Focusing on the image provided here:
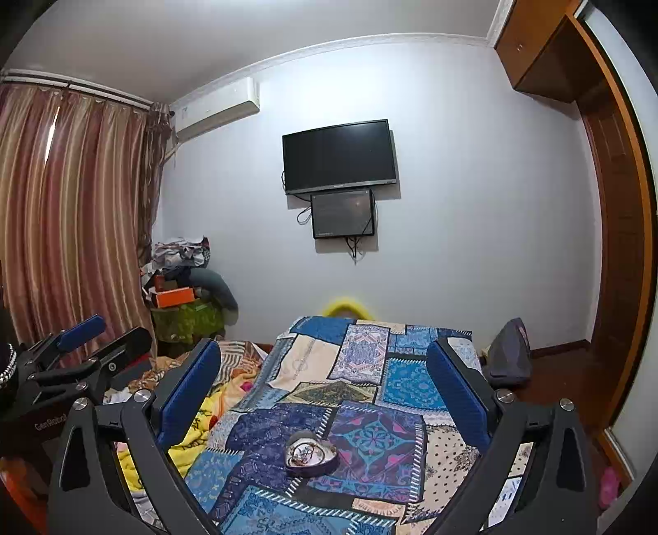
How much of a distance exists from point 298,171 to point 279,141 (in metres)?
0.34

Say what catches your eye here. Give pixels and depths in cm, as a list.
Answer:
- dark bag (508,356): 119.7 cm

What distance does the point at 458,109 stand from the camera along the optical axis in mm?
1291

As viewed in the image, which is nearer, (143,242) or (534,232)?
(534,232)

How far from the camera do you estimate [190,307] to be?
1.63 metres

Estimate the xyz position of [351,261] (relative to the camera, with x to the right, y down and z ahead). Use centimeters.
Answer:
(20.5, -7.2, 167.2)

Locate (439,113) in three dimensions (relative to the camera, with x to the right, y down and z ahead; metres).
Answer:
(0.804, -1.077, 1.338)

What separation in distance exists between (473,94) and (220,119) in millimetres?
1999

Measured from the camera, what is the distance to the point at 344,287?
67.47 inches

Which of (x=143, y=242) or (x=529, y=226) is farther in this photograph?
(x=143, y=242)

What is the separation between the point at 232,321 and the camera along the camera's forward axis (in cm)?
200.7

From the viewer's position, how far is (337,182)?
5.059ft

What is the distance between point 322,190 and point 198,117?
1329 millimetres

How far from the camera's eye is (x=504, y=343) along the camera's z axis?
1.28 metres

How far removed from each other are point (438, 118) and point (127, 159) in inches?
98.10

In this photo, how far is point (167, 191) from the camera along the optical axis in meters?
2.04

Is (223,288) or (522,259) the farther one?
(223,288)

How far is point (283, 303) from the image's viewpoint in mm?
1857
